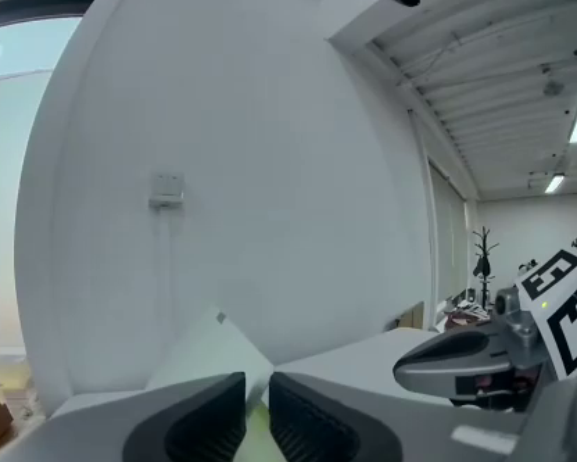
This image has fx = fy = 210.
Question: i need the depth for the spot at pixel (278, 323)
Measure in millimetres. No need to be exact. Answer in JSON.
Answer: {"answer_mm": 618}

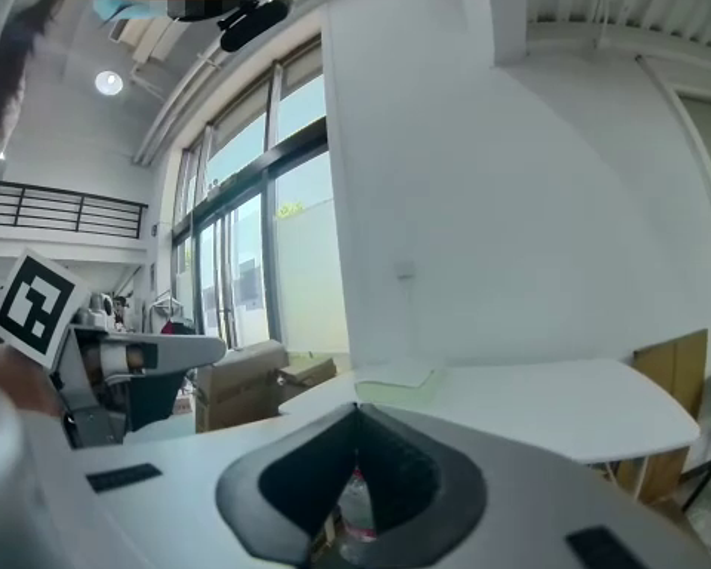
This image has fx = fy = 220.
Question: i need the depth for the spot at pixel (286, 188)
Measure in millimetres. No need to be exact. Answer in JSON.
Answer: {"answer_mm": 2087}

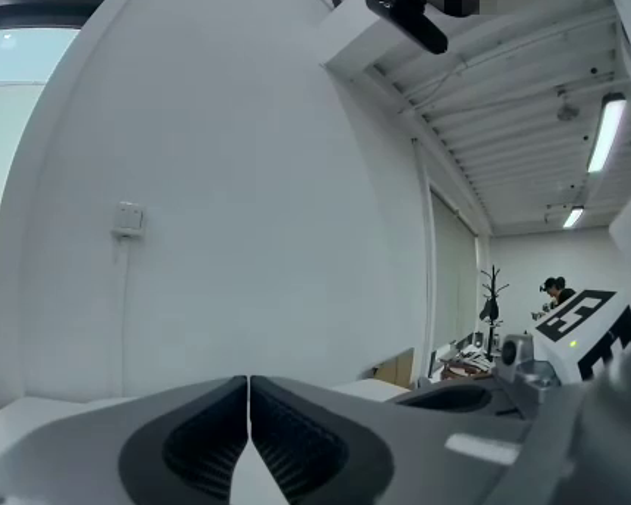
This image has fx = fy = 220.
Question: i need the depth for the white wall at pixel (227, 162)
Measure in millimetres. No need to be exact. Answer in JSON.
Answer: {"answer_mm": 677}

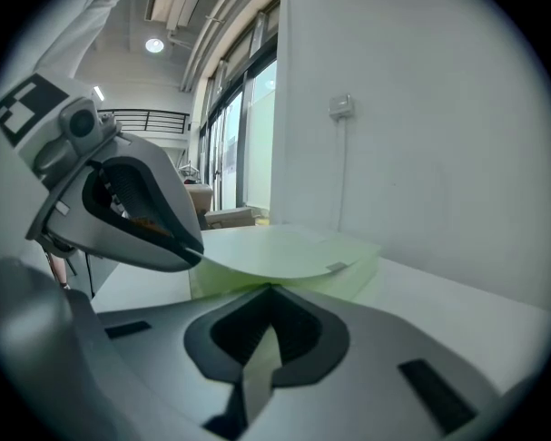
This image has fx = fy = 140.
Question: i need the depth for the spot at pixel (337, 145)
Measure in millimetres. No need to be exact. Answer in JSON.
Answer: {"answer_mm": 433}

